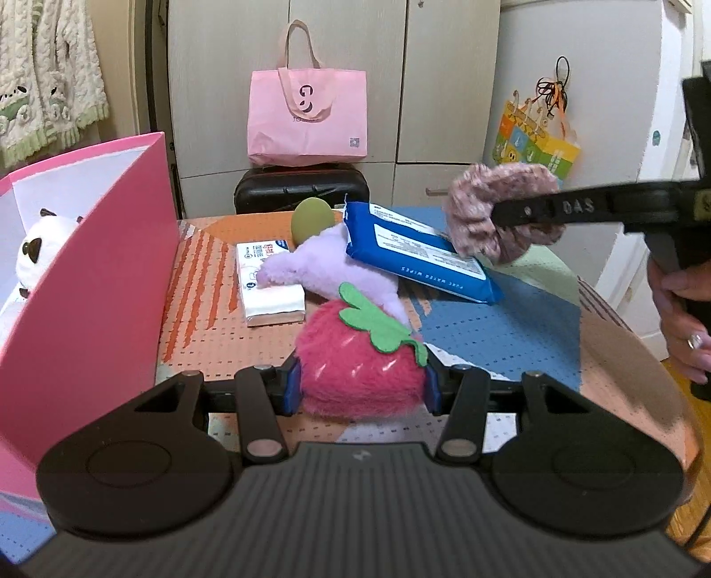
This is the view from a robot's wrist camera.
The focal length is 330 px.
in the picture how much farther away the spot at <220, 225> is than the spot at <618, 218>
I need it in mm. About 212mm further away.
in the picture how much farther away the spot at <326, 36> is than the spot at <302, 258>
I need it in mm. About 546mm further away.
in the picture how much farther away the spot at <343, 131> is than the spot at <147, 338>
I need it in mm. About 642mm further away.
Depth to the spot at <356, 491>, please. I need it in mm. Close to 46mm.
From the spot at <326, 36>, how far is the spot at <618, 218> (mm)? About 943mm, straight-line.
